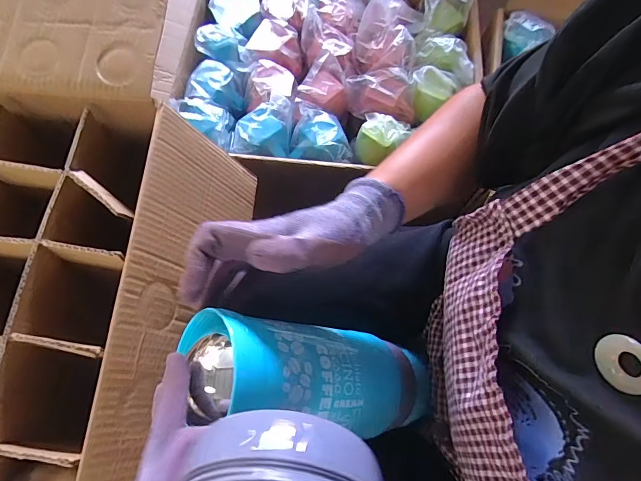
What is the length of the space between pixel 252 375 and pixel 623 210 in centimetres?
24.2

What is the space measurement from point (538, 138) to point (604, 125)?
0.054 m

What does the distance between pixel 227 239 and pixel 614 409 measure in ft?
0.808

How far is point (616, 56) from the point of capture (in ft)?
0.754

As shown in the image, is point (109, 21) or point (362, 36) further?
point (362, 36)

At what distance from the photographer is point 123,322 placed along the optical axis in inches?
14.84

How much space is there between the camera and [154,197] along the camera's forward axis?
43.3cm

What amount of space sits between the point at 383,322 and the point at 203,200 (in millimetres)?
283

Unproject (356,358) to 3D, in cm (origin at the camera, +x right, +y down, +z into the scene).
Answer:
(3.1, 10.4, 34.0)

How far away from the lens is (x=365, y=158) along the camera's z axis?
71.5 centimetres

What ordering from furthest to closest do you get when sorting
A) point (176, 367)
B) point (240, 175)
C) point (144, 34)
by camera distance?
point (240, 175)
point (144, 34)
point (176, 367)

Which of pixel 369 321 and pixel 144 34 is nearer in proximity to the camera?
pixel 369 321

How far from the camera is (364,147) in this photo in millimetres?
701

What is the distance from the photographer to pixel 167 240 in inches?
17.41

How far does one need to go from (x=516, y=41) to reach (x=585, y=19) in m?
0.670

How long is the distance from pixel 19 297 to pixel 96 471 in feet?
0.617

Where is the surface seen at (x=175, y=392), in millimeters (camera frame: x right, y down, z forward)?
(-101, 105, 262)

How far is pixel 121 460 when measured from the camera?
0.355 meters

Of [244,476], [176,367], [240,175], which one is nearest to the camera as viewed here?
[244,476]

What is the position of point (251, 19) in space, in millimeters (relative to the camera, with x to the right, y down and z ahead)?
(-147, -467, 806)

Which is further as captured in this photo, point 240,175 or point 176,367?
point 240,175

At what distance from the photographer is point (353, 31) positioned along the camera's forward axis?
2.703ft

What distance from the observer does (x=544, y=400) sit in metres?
0.228
